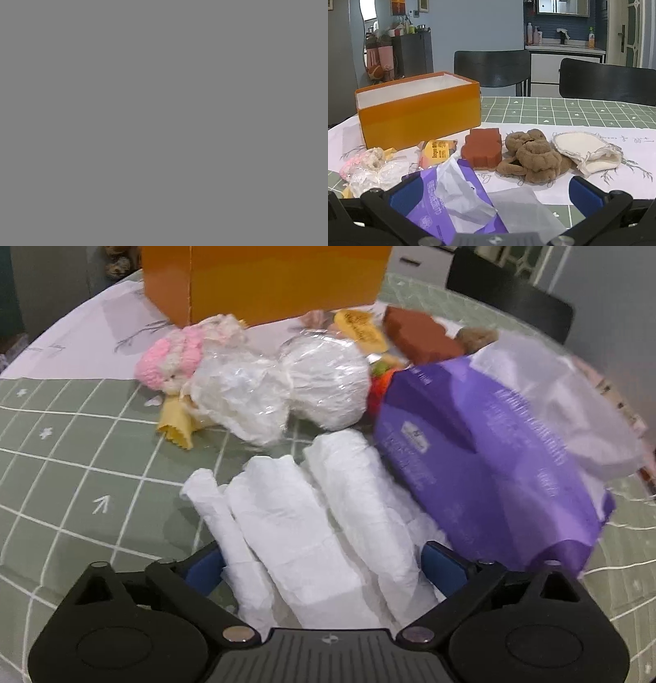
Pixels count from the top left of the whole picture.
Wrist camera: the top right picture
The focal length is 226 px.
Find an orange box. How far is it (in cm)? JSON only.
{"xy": [419, 113], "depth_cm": 47.7}
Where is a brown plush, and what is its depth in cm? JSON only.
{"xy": [531, 159], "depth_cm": 36.2}
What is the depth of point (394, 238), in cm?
5.4
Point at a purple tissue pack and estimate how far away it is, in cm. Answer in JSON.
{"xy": [446, 201], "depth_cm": 21.1}
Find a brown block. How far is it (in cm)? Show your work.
Pixel: (483, 149)
Edge pixels: (461, 149), (502, 149)
Size in pixels = 502 − 461 = 41 px
Real size ≈ 7.6 cm
Depth = focal length × real size ÷ size in pixels = 226 × 7.6 ÷ 41 = 41.9 cm
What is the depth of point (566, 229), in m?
0.27
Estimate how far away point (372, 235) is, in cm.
5.3
